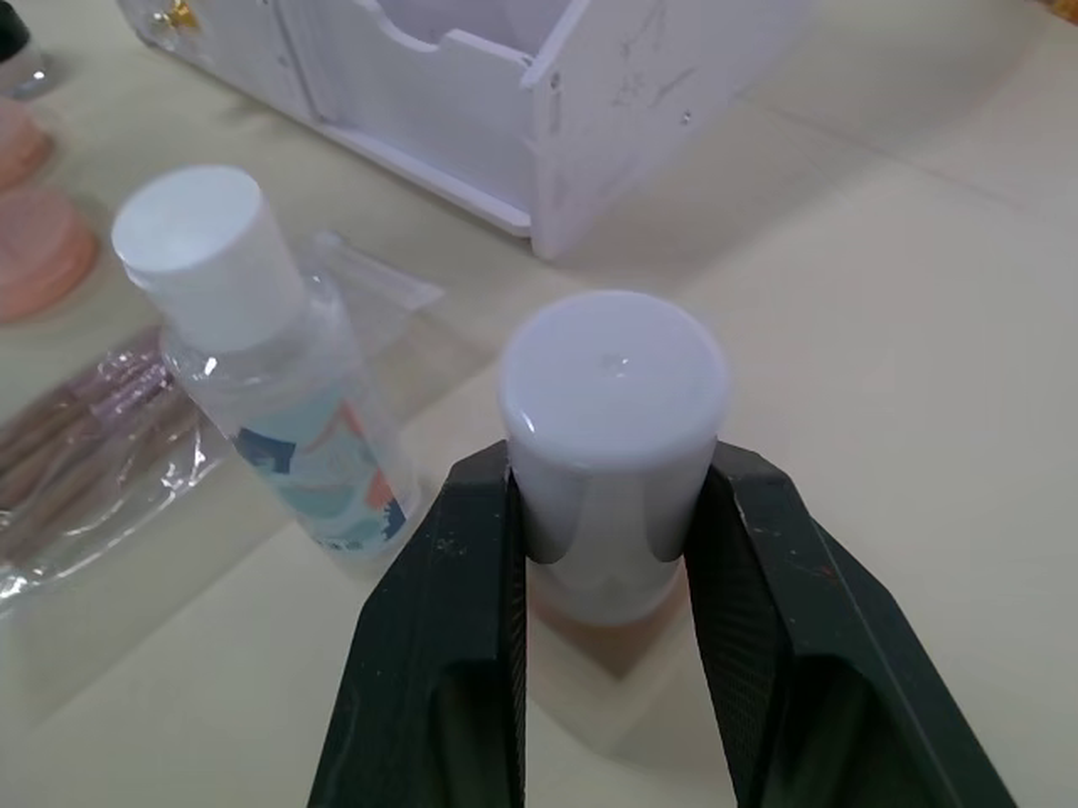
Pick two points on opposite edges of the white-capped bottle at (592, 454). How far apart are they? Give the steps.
Physical size ≈ 2.3 cm
Opposite edges: (508, 443), (706, 471)
Size in pixels = √((706 - 508)² + (471 - 443)²) = 200 px
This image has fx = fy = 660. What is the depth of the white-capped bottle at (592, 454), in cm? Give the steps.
Depth = focal length × physical size / size in pixels = 660 × 2.3 / 200 = 7.6 cm
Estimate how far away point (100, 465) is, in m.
0.18
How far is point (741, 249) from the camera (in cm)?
22.8
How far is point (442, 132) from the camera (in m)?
0.22
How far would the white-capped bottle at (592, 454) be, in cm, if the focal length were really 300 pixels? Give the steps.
Depth = focal length × physical size / size in pixels = 300 × 2.3 / 200 = 3.5 cm
